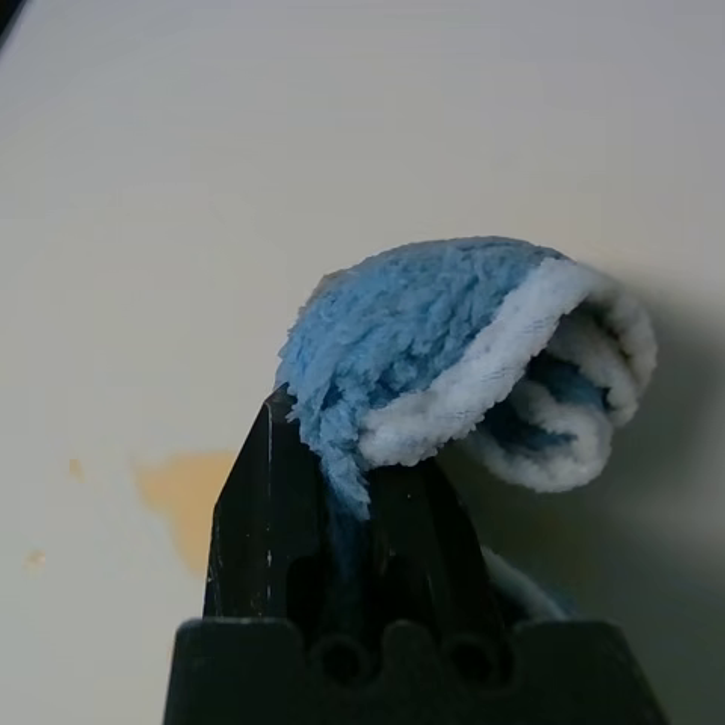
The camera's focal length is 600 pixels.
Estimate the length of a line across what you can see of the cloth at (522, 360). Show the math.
Actual size ≈ 6.2 cm
Edge pixels: (295, 395), (655, 341)
Size in pixels = sqrt((655 - 295)^2 + (395 - 341)^2) = 364 px
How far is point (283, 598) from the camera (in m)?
0.07
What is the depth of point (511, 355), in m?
0.09
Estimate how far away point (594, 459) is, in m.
0.10
